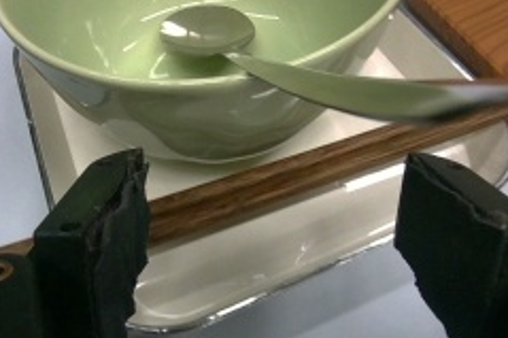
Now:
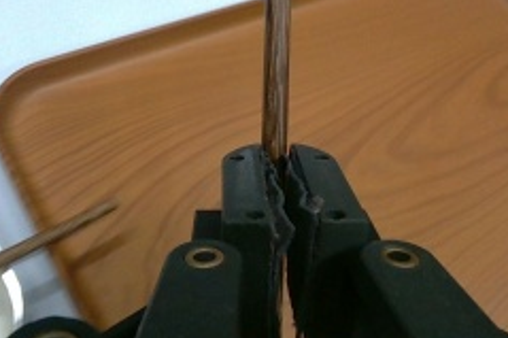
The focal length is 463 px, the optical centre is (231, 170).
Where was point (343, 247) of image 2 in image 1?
on the gripper
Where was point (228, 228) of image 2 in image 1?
on the gripper
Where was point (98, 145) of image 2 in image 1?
[503, 7]
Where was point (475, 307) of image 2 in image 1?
on the gripper
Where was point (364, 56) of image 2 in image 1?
out of view
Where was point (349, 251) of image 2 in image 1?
on the gripper
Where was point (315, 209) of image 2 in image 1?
on the gripper
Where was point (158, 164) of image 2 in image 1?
out of view
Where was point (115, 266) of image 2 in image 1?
out of view
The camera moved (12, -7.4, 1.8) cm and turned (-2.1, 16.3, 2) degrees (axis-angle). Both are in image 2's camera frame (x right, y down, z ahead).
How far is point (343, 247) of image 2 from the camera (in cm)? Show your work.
Match in image 1: it moves with the camera, so can't triangulate
Depth by eye ≈ 7.9 cm
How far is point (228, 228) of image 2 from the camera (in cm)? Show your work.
Match in image 1: it moves with the camera, so can't triangulate
Depth by eye ≈ 8.0 cm
